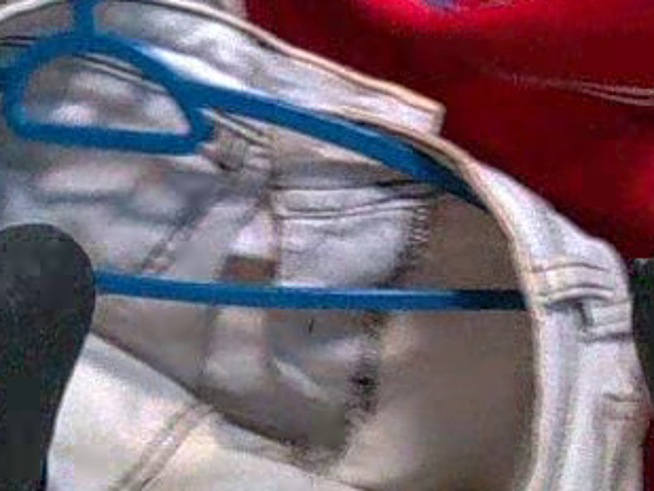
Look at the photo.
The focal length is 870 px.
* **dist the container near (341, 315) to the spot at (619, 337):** not in this picture
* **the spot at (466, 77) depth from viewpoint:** 31 cm
